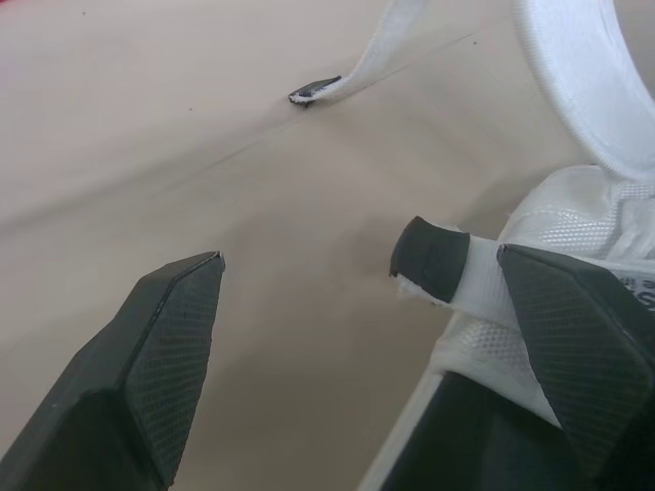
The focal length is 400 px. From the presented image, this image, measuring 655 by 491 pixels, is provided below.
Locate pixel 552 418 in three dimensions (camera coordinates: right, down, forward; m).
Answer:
(0.049, 0.038, 0.087)

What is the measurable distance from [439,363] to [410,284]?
21 mm

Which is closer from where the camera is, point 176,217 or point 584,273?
point 584,273

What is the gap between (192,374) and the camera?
77 millimetres

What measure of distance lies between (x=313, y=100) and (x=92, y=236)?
0.11 m

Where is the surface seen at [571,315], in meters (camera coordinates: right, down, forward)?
(0.044, 0.013, 0.072)

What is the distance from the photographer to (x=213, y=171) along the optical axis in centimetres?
15.0

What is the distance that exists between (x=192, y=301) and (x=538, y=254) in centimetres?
7.3

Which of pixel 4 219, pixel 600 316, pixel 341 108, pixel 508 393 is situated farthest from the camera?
pixel 341 108

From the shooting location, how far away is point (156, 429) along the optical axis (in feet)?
0.21

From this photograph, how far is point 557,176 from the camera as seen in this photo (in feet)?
0.43

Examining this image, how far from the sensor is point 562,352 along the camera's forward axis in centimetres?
7.4

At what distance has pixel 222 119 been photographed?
0.559ft

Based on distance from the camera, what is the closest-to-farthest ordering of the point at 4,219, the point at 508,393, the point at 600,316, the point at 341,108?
the point at 600,316 < the point at 508,393 < the point at 4,219 < the point at 341,108

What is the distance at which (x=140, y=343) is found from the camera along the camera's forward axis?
0.06 meters

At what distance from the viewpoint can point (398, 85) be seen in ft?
0.68

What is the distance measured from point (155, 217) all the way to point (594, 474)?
0.13 m

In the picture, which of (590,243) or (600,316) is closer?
(600,316)

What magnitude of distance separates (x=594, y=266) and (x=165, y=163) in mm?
138

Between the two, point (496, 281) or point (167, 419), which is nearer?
point (167, 419)

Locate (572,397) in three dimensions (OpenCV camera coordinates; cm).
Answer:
(4.3, 2.7, 7.0)

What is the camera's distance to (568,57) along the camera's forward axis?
10.2cm
